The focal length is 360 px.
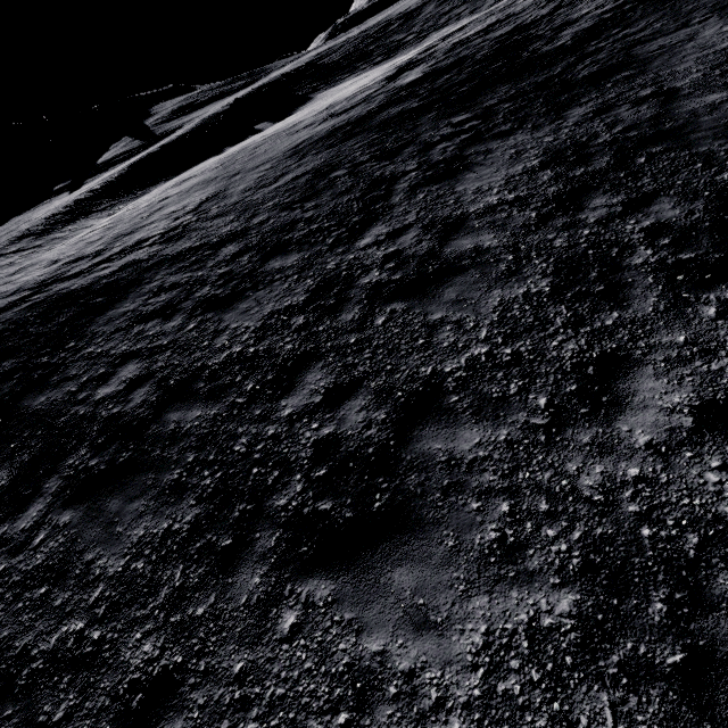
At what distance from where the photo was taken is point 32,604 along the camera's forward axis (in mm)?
4484

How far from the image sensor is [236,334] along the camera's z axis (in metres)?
6.83

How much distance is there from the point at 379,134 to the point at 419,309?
29.6 ft

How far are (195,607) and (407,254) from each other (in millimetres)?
6197

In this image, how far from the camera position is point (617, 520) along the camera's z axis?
326cm

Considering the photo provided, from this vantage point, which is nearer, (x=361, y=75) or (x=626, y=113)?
(x=626, y=113)

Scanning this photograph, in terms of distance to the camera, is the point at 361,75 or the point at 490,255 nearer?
the point at 490,255

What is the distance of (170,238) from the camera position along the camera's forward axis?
11.5 meters

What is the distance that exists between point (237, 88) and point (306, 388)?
2589 inches

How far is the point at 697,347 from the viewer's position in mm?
4090

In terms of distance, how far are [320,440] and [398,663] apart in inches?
94.8

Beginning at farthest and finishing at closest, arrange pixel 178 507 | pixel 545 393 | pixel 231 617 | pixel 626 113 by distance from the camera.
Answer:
pixel 626 113 > pixel 178 507 > pixel 545 393 > pixel 231 617

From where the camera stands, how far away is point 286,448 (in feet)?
15.8

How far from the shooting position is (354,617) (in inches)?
133

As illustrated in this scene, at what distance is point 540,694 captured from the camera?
2.71 meters

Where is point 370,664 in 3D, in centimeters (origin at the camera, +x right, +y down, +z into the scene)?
(5, 259, 313)

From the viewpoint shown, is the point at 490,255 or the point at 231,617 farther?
the point at 490,255

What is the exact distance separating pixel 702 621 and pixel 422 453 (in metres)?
2.53

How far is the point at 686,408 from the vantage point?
3.70 metres

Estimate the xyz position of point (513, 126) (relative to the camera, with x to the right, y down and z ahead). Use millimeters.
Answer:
(3814, -6047, 9281)

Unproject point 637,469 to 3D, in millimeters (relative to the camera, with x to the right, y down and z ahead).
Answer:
(2604, 1002, 3465)

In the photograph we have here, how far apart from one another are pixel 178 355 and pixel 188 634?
4685 millimetres

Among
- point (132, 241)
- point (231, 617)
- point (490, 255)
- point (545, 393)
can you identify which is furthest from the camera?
point (132, 241)
